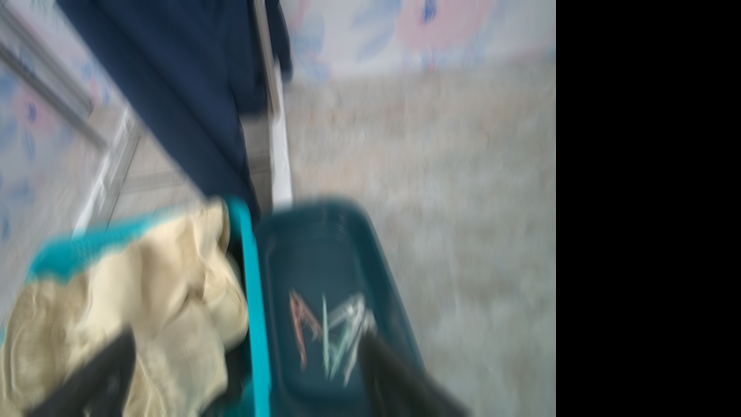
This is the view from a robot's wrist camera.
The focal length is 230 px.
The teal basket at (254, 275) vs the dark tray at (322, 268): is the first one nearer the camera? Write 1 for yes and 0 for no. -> 1
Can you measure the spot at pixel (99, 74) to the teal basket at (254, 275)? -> 763 millimeters
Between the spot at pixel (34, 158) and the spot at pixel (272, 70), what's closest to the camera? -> the spot at pixel (272, 70)
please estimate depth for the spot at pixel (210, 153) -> 238 millimeters
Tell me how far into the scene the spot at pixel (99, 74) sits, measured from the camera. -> 635 millimeters
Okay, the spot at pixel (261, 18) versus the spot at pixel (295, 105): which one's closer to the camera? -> the spot at pixel (261, 18)
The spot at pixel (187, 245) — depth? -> 296 millimeters
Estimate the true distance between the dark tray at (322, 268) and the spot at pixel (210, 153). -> 228 millimeters
